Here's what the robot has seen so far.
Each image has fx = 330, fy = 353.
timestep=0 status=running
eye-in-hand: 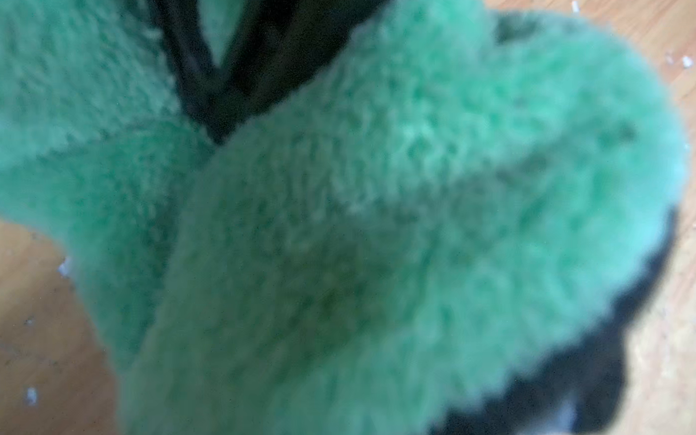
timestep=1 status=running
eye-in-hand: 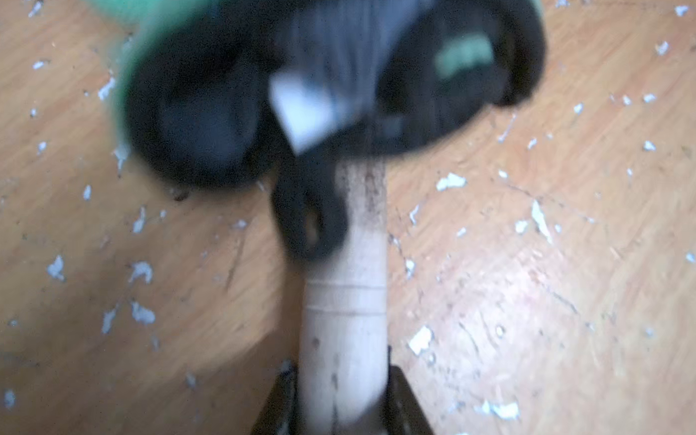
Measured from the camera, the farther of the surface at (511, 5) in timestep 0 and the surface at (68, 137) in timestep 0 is the surface at (511, 5) in timestep 0.
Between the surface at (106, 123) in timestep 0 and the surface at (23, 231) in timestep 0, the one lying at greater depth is the surface at (23, 231) in timestep 0.
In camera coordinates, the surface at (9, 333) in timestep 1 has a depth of 99 mm.
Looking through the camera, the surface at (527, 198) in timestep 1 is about 117 mm away.
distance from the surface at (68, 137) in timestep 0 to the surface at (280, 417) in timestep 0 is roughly 62 mm
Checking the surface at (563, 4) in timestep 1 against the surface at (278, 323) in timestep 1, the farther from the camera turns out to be the surface at (563, 4) in timestep 1.
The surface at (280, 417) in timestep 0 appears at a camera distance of 44 mm.
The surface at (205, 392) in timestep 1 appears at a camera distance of 102 mm.
